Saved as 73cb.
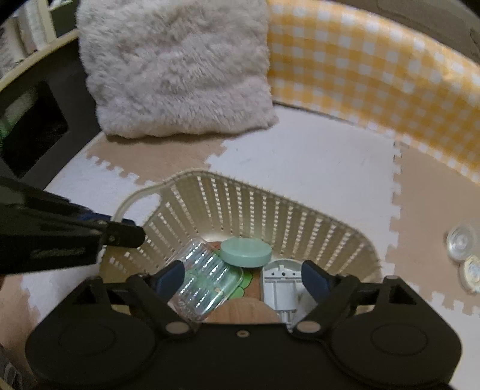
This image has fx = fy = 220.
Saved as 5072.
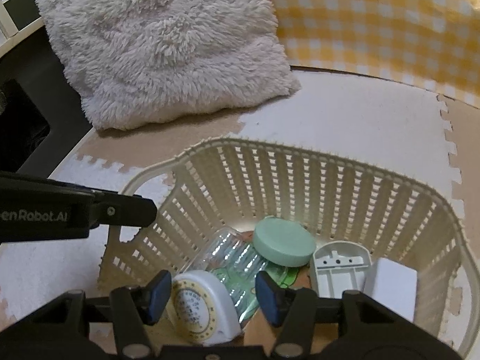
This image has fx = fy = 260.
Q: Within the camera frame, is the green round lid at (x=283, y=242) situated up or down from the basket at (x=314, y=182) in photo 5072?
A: down
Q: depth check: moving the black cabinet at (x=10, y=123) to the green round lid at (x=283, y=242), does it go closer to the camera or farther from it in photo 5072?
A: closer
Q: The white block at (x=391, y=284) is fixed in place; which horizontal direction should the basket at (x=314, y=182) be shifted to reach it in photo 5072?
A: right
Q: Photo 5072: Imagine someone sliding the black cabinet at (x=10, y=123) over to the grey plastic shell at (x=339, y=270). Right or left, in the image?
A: right
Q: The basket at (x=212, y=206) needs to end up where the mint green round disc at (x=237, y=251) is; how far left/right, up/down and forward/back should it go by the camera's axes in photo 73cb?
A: 0.026 m to the right / 0.042 m down / 0.021 m back
